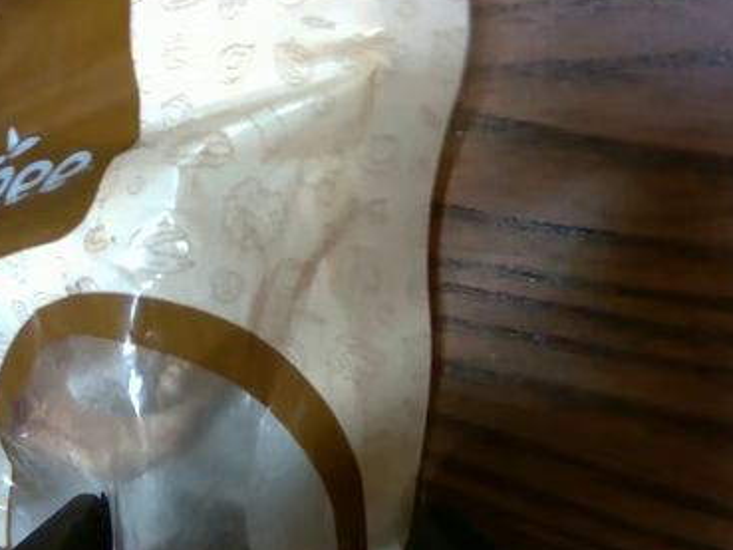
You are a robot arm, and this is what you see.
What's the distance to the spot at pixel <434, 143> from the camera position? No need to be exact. Roughly 9cm
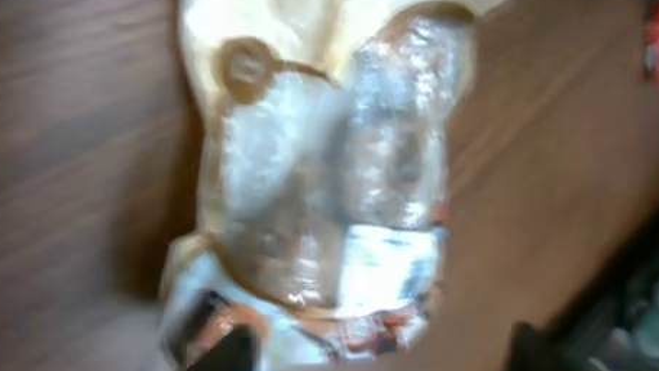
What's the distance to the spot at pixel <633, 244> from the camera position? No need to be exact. Roughly 40cm
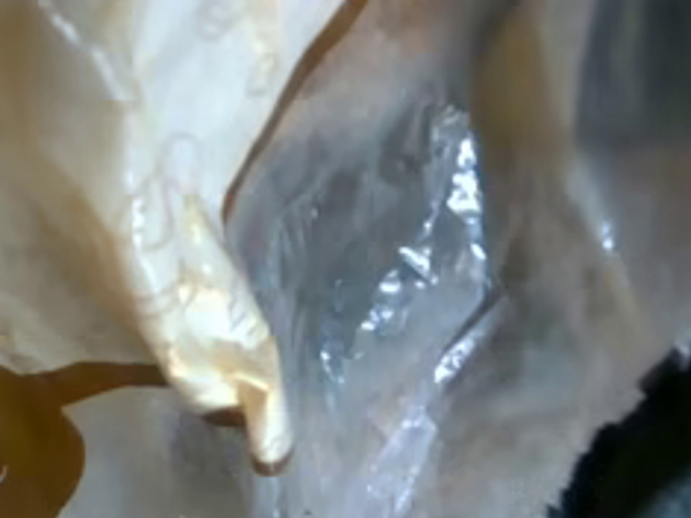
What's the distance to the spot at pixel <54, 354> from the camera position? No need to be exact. Roughly 16cm
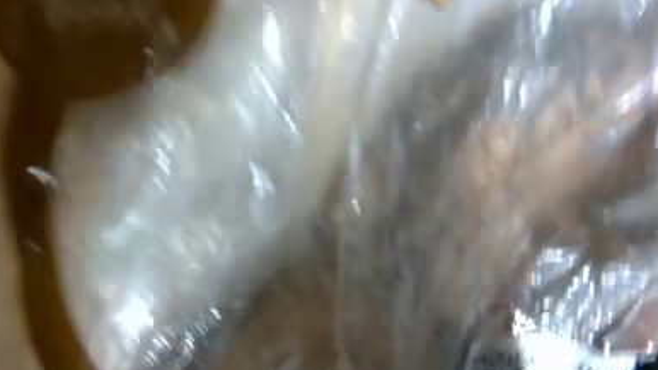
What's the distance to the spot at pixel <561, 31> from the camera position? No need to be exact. Roughly 8cm
